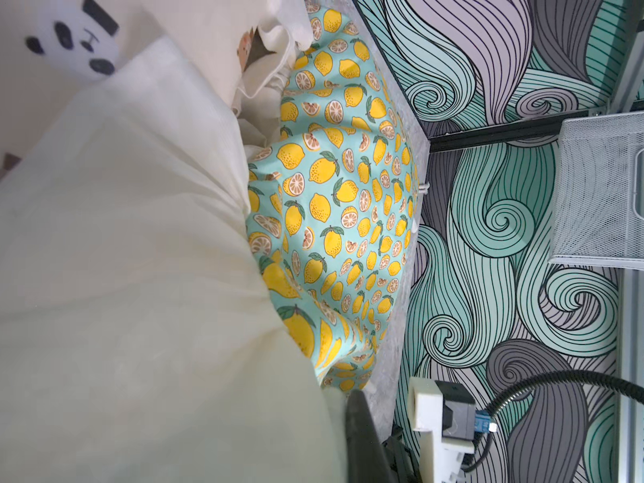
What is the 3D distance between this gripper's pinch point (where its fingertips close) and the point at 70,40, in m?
0.164

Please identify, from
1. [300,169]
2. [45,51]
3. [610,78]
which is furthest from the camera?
[610,78]

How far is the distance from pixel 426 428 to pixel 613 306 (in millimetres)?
545

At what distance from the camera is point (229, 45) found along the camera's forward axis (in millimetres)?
183

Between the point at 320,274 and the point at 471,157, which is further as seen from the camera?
the point at 471,157

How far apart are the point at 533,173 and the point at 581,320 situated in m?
0.317

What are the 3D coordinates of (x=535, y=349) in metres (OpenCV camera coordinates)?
(0.456, 0.215, 0.539)

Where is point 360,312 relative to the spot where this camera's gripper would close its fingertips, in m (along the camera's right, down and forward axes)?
(0.037, 0.026, 0.212)

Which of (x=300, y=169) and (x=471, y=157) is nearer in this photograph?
(x=300, y=169)

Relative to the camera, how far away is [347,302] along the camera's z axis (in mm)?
284

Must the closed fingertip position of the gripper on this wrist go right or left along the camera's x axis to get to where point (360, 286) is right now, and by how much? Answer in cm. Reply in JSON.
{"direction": "right", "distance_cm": 3.6}

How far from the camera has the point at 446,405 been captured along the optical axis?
0.657 ft

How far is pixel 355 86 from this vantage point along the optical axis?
0.908ft

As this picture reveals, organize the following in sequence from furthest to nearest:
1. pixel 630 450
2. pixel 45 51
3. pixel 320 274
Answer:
1. pixel 630 450
2. pixel 320 274
3. pixel 45 51

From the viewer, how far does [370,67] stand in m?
0.287

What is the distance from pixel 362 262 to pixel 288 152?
137mm

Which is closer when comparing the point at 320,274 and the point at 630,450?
the point at 320,274

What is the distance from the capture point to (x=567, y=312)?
51.5 cm

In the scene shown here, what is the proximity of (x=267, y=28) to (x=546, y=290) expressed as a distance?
0.670 meters

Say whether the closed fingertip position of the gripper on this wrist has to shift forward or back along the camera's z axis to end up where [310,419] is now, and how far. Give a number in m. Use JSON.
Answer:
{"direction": "back", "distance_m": 0.023}

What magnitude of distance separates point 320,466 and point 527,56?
2.200 ft

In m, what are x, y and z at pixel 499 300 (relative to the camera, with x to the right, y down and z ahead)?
(0.416, 0.129, 0.598)

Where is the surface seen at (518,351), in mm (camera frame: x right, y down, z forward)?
(432, 226, 557)

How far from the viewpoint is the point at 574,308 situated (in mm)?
508

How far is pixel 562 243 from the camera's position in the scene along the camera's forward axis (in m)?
0.501

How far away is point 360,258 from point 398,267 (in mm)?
87

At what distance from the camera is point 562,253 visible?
49.9 cm
